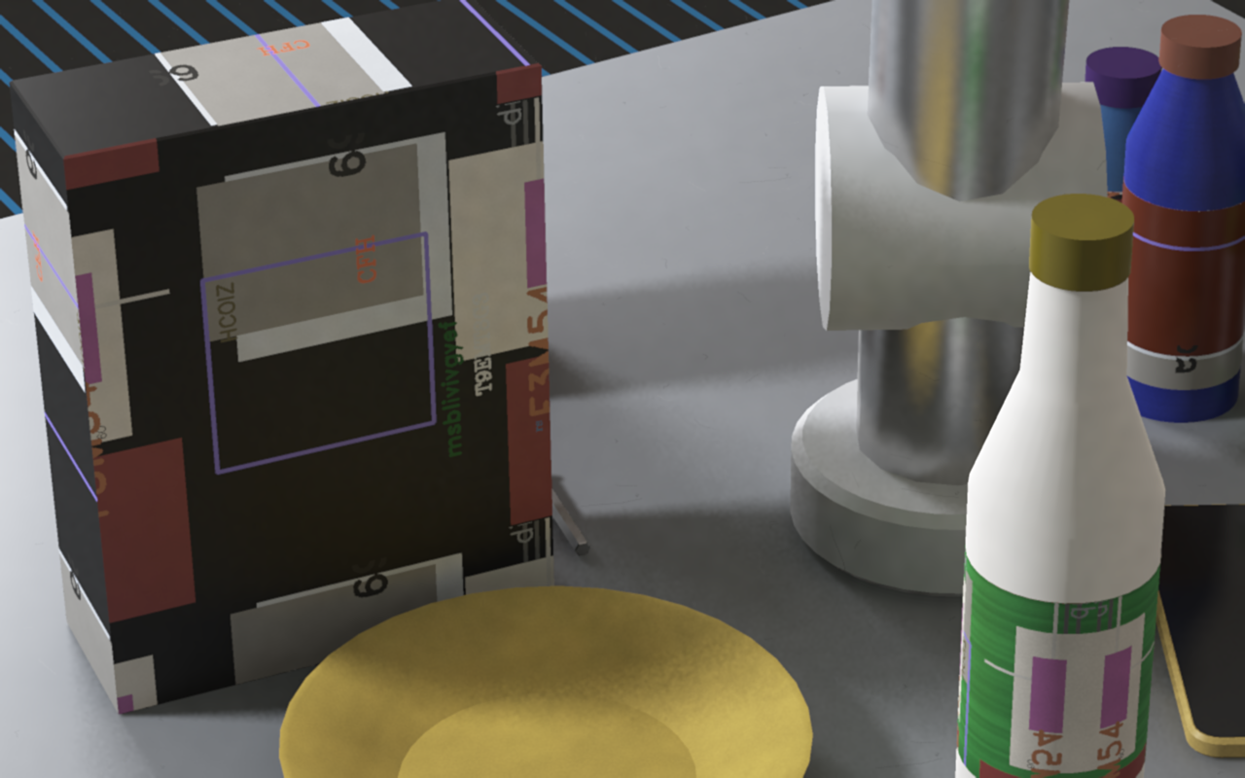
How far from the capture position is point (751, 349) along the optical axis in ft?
4.781

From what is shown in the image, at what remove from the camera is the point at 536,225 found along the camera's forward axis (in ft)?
3.993

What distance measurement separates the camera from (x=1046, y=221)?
1.052 metres

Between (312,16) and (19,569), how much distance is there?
8.184ft

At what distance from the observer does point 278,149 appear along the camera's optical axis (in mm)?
1163

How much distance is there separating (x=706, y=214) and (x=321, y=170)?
1.348ft

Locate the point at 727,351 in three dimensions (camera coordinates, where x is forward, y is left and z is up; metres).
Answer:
(1.456, -0.042, 0.015)

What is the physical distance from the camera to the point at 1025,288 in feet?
4.098

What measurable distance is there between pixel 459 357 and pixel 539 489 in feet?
0.219

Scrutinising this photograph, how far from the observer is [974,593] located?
1.108 meters

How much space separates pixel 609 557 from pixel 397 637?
11.1 centimetres

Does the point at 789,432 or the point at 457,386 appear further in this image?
the point at 789,432

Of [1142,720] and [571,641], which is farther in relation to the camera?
[571,641]

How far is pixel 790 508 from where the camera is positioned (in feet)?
4.402

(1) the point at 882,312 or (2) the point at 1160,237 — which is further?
(2) the point at 1160,237

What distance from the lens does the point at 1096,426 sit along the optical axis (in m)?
1.069

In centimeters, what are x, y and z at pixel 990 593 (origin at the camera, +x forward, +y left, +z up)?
(109.9, -11.3, -6.3)
